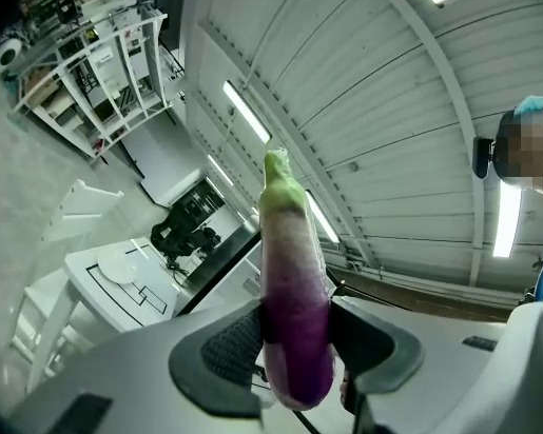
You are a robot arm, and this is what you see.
- How far from the camera would you say the spot at pixel (412, 102) is?
Options: 6 feet | 3 feet | 2 feet | 10 feet
- 3 feet
- Say which is more distant from the camera: the spot at pixel (384, 168) or the spot at pixel (292, 143).
Options: the spot at pixel (384, 168) | the spot at pixel (292, 143)
- the spot at pixel (292, 143)
- how far between the spot at pixel (412, 102) and the spot at pixel (292, 143)
Options: 14 feet | 5 feet | 9 feet
- 5 feet
- When you look at this photo, can you tell me which of the two, the spot at pixel (374, 152) or the spot at pixel (216, 120), is positioned farther away from the camera that took it?
Options: the spot at pixel (216, 120) | the spot at pixel (374, 152)
- the spot at pixel (216, 120)
- If I drew a straight line from the spot at pixel (374, 152) to the spot at pixel (407, 261), how long would it be?
Options: 14 feet | 7 feet
- 7 feet
- Work out how far the spot at pixel (443, 222) is from the camera's viewpoint.
Options: 2 feet | 4 feet
- 4 feet
- What's the as-the-crow-flies distance from the spot at pixel (443, 222) to the spot at pixel (216, 120)?
Options: 6 feet | 16 feet | 10 feet | 3 feet
- 16 feet
